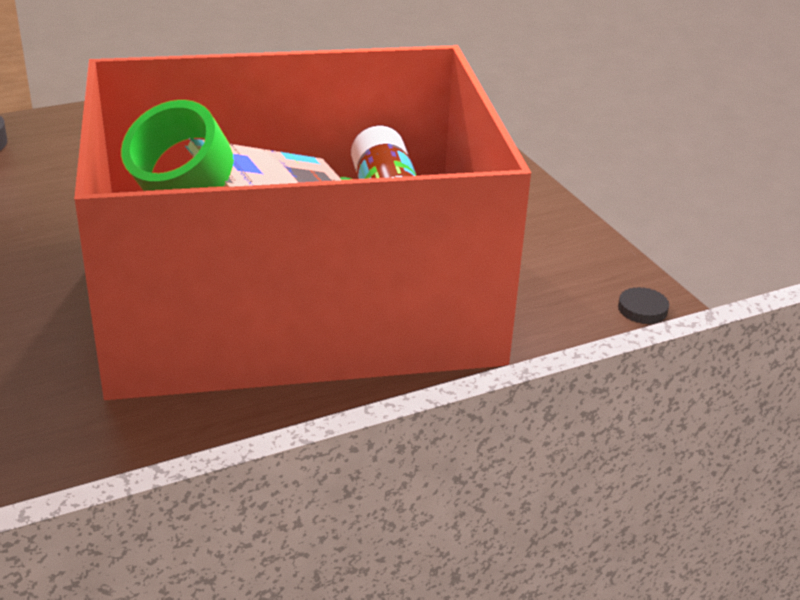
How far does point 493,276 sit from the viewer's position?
1080 millimetres

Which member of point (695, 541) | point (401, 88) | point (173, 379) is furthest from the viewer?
point (401, 88)

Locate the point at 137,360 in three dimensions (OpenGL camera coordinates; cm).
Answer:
(-24.6, -5.7, -106.0)

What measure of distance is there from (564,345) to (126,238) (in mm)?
464

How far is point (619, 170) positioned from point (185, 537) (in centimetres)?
292.3

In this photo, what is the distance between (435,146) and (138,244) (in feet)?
1.471

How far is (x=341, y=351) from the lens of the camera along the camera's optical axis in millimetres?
1098

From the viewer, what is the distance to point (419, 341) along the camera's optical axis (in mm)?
1108

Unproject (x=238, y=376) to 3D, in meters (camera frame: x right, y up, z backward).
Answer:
(-0.156, -0.074, -1.093)

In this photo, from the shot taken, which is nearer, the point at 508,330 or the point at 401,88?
the point at 508,330

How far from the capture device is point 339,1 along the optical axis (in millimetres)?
4606

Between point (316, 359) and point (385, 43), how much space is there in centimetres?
332.0

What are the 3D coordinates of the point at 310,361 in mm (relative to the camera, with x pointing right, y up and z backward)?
(-87, -60, -1098)

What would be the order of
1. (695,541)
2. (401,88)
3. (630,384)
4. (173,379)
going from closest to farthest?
(630,384) → (695,541) → (173,379) → (401,88)

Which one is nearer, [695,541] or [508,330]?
[695,541]

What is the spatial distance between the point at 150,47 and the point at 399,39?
0.926m

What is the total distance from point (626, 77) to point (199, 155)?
10.723ft

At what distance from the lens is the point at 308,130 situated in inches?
50.48

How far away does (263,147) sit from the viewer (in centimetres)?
128.4

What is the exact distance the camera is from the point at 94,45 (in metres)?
4.141

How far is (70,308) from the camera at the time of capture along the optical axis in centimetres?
120.1

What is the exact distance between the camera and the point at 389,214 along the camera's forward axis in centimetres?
102.0

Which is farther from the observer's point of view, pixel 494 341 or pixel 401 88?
pixel 401 88
